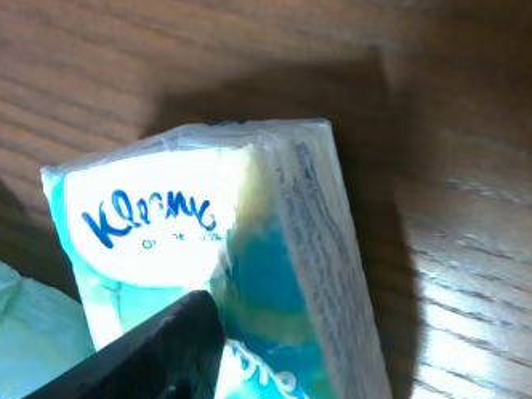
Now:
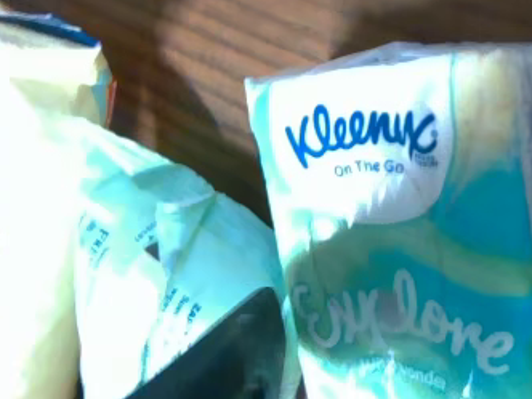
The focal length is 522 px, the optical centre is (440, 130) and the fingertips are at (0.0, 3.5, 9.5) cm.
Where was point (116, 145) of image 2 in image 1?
out of view
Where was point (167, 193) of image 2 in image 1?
out of view
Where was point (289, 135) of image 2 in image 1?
[87, 220]
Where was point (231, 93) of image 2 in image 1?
[37, 176]
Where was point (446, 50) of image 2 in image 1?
[223, 135]
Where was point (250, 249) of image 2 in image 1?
[62, 331]
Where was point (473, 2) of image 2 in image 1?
[257, 86]
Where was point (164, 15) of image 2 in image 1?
out of view
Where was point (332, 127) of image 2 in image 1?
[134, 207]
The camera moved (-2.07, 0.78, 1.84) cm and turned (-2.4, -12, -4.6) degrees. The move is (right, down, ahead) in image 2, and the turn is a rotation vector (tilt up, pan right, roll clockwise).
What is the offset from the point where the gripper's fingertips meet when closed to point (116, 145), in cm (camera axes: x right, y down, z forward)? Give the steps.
Same point in image 1: out of view, so can't triangulate
Depth: about 12.7 cm
Right of the camera = (x - centre x) * depth / focal length = (116 - 440) * 12.7 / 522 = -7.9 cm
Down from the camera = (y - centre y) * depth / focal length = (145 - 130) * 12.7 / 522 = 0.4 cm
From the fingertips = (right, down, depth) - fingertips = (-7.9, 0.4, 12.7) - (0.0, 3.5, 9.5) = (-7.9, -3.1, 3.2) cm
Between the fingers? no
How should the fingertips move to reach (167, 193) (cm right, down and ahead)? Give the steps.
Same point in image 1: out of view, so can't triangulate
Depth: about 12.2 cm
Right of the camera = (x - centre x) * depth / focal length = (167 - 440) * 12.2 / 522 = -6.4 cm
Down from the camera = (y - centre y) * depth / focal length = (193 - 130) * 12.2 / 522 = 1.5 cm
From the fingertips = (right, down, depth) - fingertips = (-6.4, 1.5, 12.2) - (0.0, 3.5, 9.5) = (-6.4, -2.0, 2.7) cm
Between the fingers? no
